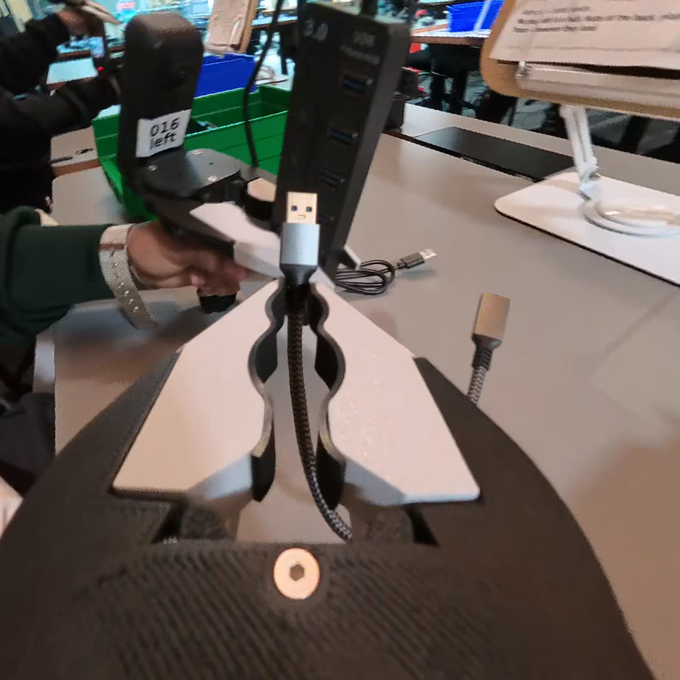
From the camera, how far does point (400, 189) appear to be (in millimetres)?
508

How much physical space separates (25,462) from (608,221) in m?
0.604

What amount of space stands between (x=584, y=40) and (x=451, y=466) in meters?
0.395

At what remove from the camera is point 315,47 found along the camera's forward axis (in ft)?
0.519

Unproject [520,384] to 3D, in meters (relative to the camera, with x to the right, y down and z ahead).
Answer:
(0.119, 0.028, 0.271)

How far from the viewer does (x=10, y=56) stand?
30.29 inches

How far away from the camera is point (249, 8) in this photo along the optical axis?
94.9 cm

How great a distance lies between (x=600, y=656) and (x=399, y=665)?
2.6 cm

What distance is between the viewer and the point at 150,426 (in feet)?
0.238

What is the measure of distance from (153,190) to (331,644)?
0.251 metres

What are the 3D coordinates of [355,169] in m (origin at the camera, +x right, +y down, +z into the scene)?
(0.006, -0.086, 0.182)

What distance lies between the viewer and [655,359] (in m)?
0.286

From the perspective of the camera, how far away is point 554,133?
1.839 metres

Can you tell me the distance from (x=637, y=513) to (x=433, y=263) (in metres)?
0.238

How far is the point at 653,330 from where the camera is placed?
30.6 centimetres

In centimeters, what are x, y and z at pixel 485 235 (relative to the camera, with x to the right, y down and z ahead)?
(15.2, -11.5, 41.4)

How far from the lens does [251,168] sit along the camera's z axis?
0.270 m
